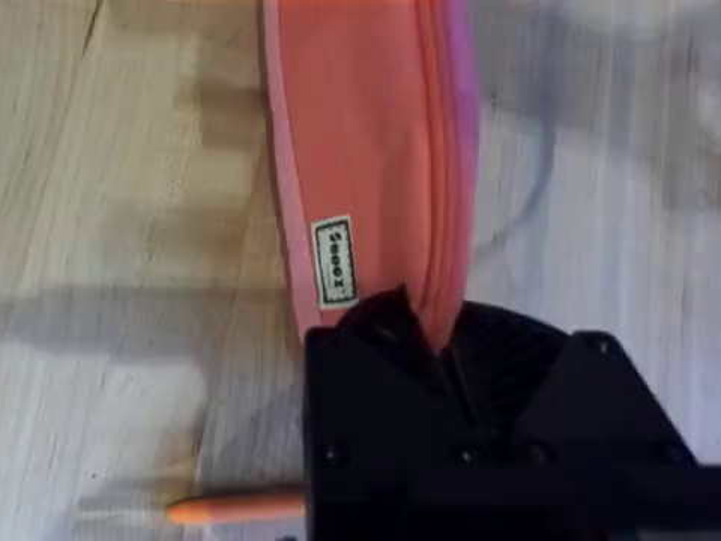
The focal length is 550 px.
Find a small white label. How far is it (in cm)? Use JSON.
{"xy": [331, 230], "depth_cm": 21.1}
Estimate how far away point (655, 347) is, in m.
0.299
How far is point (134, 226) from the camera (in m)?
0.254
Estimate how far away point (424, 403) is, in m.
0.135
